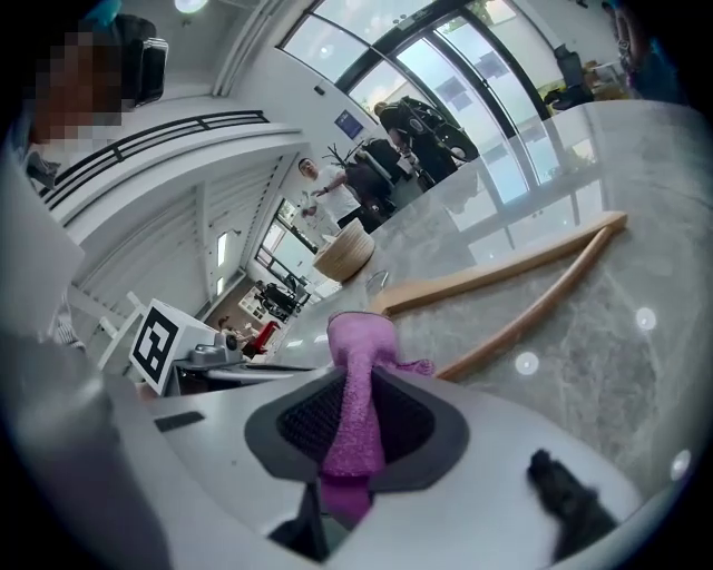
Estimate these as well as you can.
What's the depth to pixel (352, 133)? A rough figure will do.
Answer: Roughly 7 feet
What is the depth value of pixel (325, 228)? A rough figure will do.
Answer: Roughly 10 feet
How long would a straight line from pixel (352, 133) to the cloth at (362, 335) be? A rough figure will do.
Answer: Roughly 11 feet
Depth ordering question: the cloth at (362, 335) in front of pixel (254, 216) relative to the camera?
Answer: Yes
Work out which of pixel (345, 236) and pixel (430, 193) is closer to the camera.
Answer: Pixel (345, 236)
